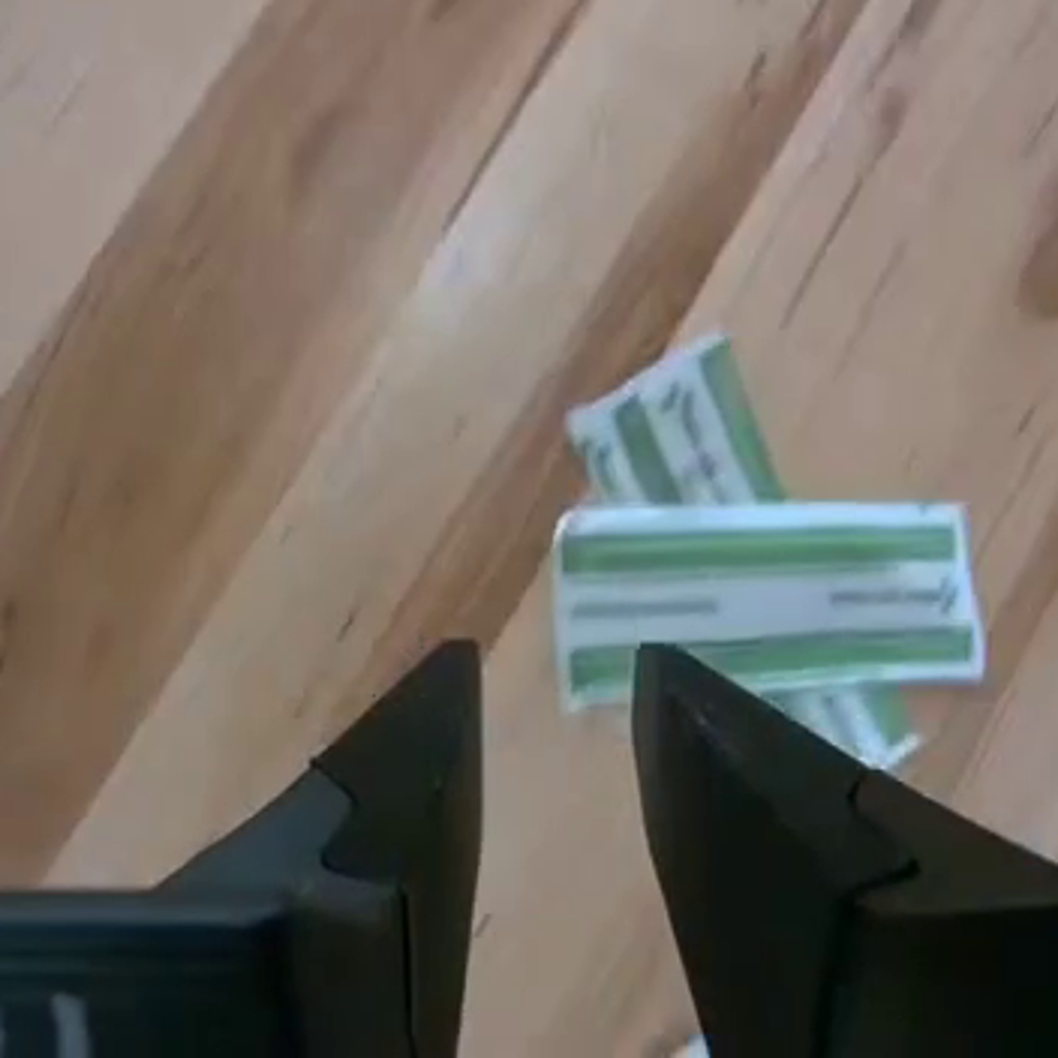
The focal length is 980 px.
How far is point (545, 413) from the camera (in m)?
0.168
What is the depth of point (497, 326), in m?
0.166
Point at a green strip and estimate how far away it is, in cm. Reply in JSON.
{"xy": [716, 365], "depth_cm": 17.6}
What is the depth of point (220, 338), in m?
0.154
